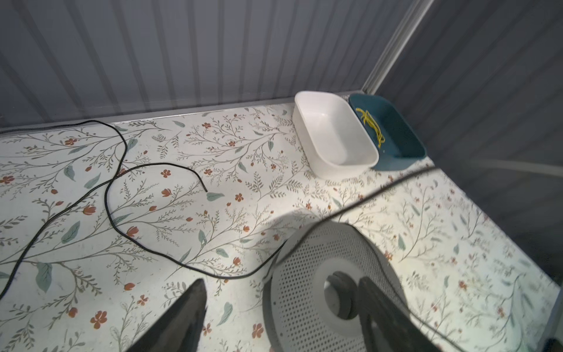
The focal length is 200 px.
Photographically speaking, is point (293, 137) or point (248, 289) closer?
point (248, 289)

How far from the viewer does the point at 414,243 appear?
427 mm

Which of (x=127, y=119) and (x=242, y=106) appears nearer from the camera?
(x=127, y=119)

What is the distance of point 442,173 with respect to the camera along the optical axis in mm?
596

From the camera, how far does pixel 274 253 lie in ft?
1.110

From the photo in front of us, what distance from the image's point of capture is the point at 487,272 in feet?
1.413

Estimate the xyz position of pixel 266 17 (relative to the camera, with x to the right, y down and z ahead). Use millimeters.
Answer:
(-34, -327, 434)

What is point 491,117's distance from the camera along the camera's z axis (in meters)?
0.527

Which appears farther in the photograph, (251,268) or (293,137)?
(293,137)

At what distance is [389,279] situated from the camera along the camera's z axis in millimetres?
294

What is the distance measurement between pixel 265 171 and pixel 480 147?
0.617 m

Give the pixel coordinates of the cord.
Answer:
(380,191)

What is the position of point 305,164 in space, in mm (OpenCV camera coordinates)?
(56, -27, 475)

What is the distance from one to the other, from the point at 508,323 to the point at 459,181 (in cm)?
36.9

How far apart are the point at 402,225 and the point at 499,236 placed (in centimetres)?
29.3

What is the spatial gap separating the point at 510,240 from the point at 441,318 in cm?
34.7

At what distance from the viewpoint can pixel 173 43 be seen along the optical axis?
39.1 cm

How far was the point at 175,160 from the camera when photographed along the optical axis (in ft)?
1.288
